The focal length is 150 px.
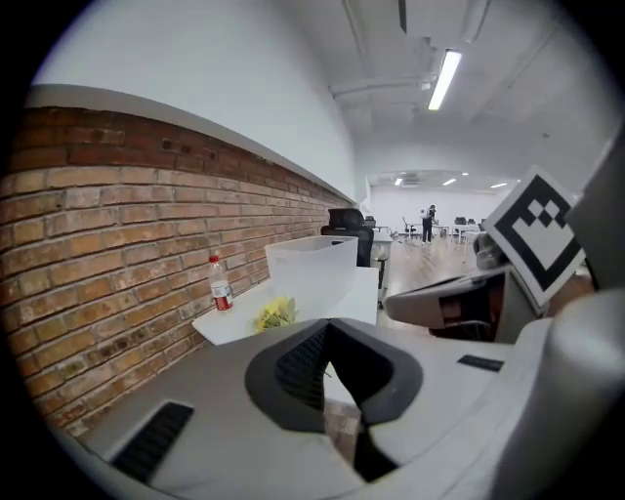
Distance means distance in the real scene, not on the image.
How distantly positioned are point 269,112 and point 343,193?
4.855 feet

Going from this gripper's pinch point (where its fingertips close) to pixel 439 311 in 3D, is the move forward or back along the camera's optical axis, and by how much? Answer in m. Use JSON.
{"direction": "back", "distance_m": 0.019}

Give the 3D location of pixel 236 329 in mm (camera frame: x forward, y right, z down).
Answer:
(393, -270, 265)

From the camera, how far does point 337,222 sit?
123.5 centimetres

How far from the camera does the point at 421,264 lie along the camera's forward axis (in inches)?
112.22

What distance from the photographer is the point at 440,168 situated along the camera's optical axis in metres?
2.206

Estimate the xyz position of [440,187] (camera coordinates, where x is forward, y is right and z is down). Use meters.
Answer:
(4.096, 4.134, -2.030)

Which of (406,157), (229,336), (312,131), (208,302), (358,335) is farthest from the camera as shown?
(406,157)

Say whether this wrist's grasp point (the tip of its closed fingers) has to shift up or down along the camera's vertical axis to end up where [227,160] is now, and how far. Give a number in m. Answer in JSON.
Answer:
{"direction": "up", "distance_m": 0.428}

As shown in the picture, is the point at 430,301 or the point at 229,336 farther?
the point at 229,336

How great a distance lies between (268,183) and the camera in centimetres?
78.2

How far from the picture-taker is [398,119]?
214.3 cm

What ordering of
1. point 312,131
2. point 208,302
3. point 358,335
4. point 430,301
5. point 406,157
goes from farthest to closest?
1. point 406,157
2. point 312,131
3. point 208,302
4. point 430,301
5. point 358,335

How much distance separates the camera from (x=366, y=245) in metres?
1.134

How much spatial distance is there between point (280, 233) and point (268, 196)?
244 millimetres

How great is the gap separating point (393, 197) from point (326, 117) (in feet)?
13.986

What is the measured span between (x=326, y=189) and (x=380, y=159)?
1804mm

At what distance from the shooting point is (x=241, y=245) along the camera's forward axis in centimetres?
63.8

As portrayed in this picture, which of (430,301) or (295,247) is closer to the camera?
(430,301)

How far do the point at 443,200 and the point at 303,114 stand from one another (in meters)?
5.565

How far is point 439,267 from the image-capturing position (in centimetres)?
259.9

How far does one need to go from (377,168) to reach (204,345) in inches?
132.47

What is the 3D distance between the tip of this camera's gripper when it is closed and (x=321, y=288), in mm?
350

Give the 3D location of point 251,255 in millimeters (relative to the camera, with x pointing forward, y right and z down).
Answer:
(696, -353, 46)

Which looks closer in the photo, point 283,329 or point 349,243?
point 283,329

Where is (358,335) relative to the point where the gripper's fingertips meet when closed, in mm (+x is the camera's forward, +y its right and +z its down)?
(-33, 14, -1)

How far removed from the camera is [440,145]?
207.8cm
